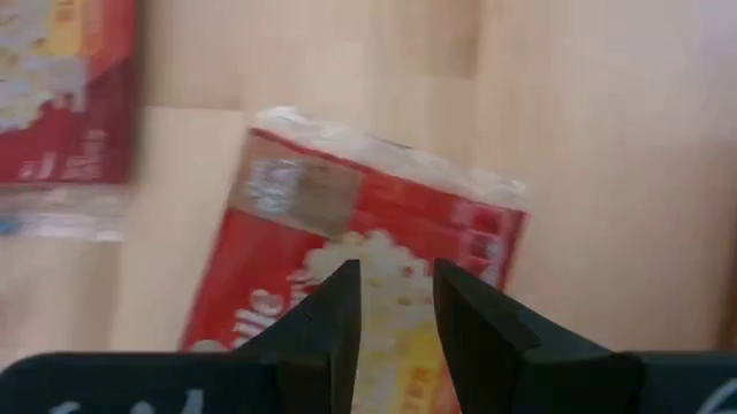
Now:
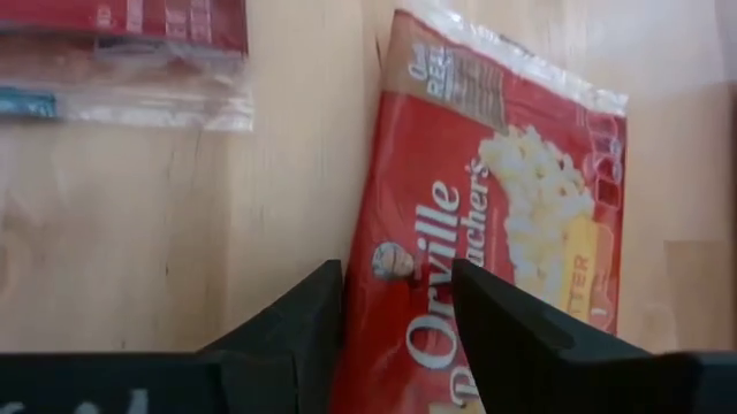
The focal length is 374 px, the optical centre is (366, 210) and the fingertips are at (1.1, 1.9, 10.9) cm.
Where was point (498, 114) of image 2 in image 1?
[335, 222]
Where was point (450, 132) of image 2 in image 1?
[277, 244]
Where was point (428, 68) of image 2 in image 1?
[266, 184]
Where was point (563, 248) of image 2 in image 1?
[398, 358]
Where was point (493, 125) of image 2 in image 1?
[326, 235]
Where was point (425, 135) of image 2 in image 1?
[250, 248]
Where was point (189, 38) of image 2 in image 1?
[80, 177]
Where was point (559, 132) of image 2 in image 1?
[421, 233]
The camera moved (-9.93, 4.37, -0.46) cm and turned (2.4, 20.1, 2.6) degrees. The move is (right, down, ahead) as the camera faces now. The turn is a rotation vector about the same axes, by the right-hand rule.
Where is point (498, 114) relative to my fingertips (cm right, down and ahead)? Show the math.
Same point in image 1: (335, 222)
Lens distortion: small
Without the rotation = (335, 222) rotated by (-2.4, -20.1, -2.6) degrees = (194, 245)
Disparity in x = 194 - 498 = -304 px
Pixels from centre = 194 - 366 = -172 px
Depth = (focal length * move right - pixels from centre * move ahead) / disparity = (374 * (-9.93) - (-172) * (-0.46)) / (-304) = (-3713.82 - 79.12) / (-304) = -3792.94 / (-304) = 12.5 cm
Right of the camera = (x - centre x) * depth / focal length = (498 - 366) * 12.5 / 374 = 4.4 cm
Down from the camera = (y - centre y) * depth / focal length = (114 - 210) * 12.5 / 374 = -3.2 cm
From the fingertips = (right, down, depth) - fingertips = (4.4, -3.2, 12.5) - (1.1, 1.9, 10.9) = (3.3, -5.1, 1.6) cm
Between the fingers? no
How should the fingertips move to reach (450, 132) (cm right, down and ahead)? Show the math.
Same point in image 1: (277, 244)
Lens distortion: small
Without the rotation = (277, 244) rotated by (-2.4, -20.1, -2.6) degrees = (120, 275)
Disparity in x = 120 - 450 = -330 px
Pixels from centre = 120 - 366 = -246 px
Depth = (focal length * move right - pixels from centre * move ahead) / disparity = (374 * (-9.93) - (-246) * (-0.46)) / (-330) = (-3713.82 - 113.16) / (-330) = -3826.98 / (-330) = 11.6 cm
Right of the camera = (x - centre x) * depth / focal length = (450 - 366) * 11.6 / 374 = 2.6 cm
Down from the camera = (y - centre y) * depth / focal length = (132 - 210) * 11.6 / 374 = -2.4 cm
From the fingertips = (right, down, depth) - fingertips = (2.6, -2.4, 11.6) - (1.1, 1.9, 10.9) = (1.5, -4.3, 0.7) cm
Between the fingers? no
